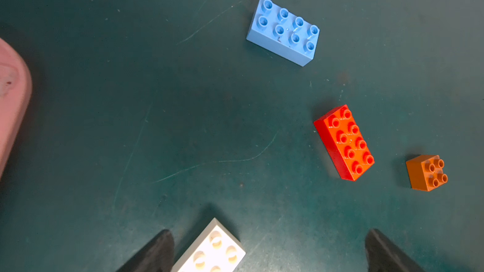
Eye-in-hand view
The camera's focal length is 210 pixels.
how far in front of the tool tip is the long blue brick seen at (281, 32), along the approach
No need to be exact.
About 14 cm
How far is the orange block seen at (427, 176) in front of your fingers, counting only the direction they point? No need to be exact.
About 12 cm
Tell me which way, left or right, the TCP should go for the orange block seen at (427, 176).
Right
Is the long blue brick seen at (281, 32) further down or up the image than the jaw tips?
Up
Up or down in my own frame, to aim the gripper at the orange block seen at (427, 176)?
Down
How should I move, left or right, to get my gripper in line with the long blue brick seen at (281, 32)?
Right
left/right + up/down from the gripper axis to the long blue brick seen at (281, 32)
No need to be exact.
Right by 1 cm and up by 8 cm
